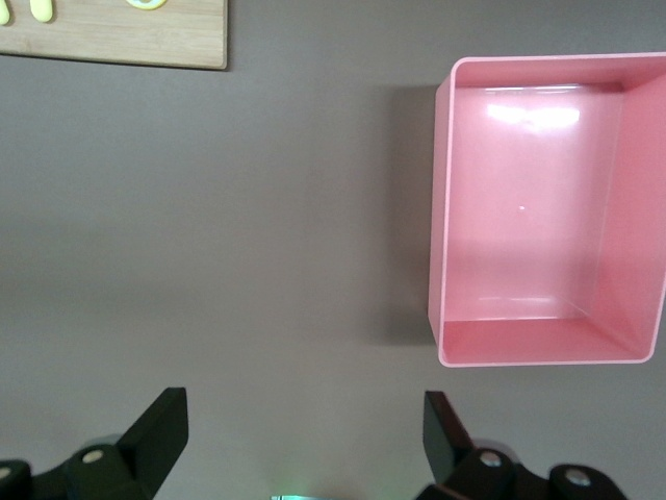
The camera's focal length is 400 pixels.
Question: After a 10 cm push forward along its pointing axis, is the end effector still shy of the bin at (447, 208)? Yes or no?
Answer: Yes

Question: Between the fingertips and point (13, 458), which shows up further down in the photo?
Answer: Point (13, 458)

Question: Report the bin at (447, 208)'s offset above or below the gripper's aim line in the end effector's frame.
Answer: Up: 7.4 cm

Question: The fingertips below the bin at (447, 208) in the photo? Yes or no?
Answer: Yes

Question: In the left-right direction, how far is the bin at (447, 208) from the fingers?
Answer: Right: 12.7 cm

